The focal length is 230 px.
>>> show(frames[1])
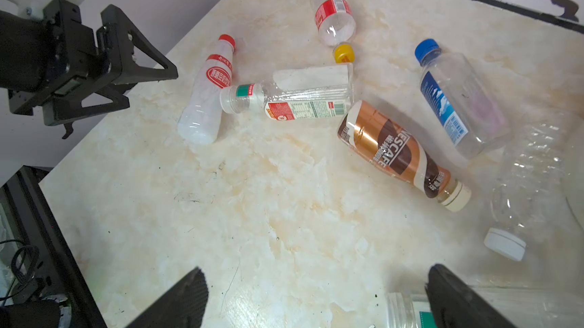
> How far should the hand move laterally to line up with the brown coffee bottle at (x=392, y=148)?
8.4 centimeters to the right.
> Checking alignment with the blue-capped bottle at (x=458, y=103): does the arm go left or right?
Right.
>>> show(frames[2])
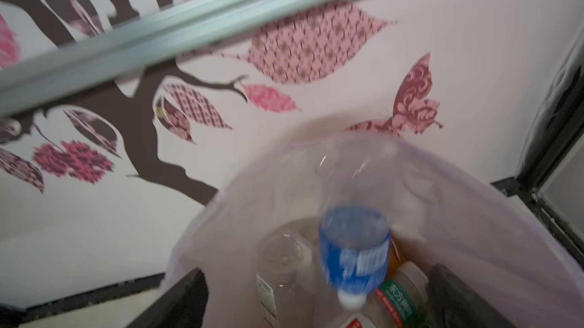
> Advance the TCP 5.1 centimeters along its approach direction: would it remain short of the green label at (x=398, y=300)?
Yes.
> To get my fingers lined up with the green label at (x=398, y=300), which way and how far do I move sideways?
8.9 centimeters to the right.
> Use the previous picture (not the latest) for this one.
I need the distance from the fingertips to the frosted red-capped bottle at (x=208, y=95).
About 33.8 centimeters.
